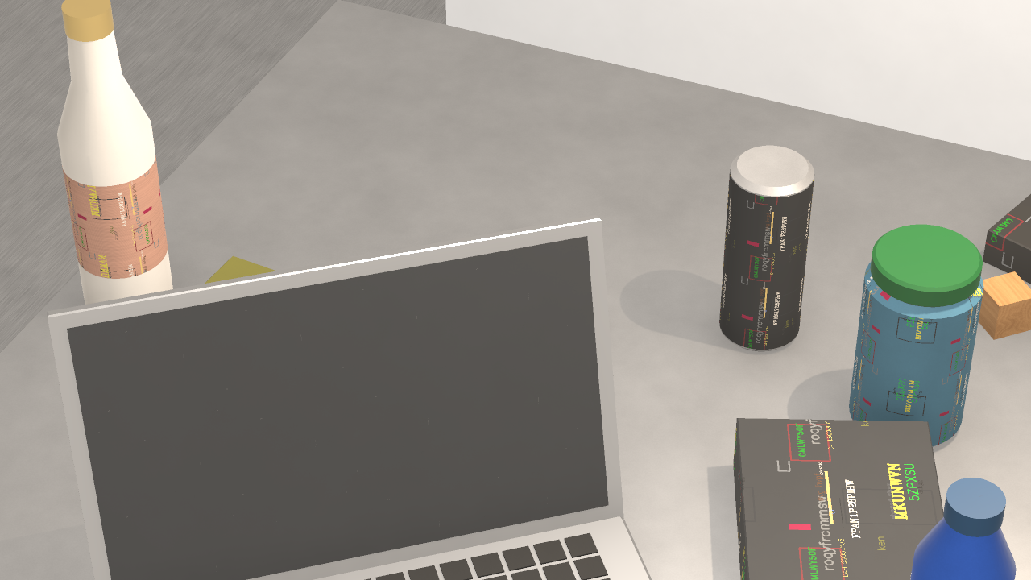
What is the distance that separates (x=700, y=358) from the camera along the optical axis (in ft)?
4.741

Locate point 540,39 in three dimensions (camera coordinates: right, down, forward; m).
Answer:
(0.023, -0.231, 2.024)

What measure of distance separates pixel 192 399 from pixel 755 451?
340 millimetres

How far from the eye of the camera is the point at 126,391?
1204 millimetres

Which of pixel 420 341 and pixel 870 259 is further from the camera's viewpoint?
pixel 870 259

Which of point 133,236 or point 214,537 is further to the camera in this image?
point 133,236

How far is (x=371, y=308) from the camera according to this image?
1225mm

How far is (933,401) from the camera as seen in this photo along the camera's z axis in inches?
52.92

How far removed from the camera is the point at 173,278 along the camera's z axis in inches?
59.61

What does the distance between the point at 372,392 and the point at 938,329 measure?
1.116 ft

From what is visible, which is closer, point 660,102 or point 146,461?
point 146,461

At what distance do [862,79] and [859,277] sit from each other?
436 millimetres

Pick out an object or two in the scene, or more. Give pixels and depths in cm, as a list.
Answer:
- jar (917, 329): 130.8 cm
- bottle (109, 166): 139.4 cm

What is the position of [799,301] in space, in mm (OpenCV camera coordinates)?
(185, 8, 1436)

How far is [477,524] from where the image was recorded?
1290mm

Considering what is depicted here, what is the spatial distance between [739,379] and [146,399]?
411 millimetres

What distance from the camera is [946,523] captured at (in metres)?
1.130

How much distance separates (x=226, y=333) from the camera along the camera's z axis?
1.208 metres
